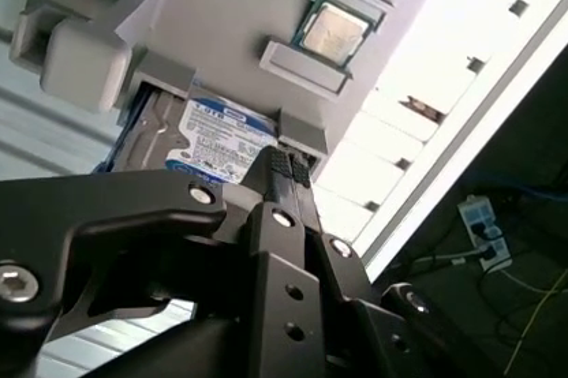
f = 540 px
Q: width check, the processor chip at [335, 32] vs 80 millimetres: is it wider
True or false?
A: false
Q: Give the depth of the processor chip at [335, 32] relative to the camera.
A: about 12.6 inches
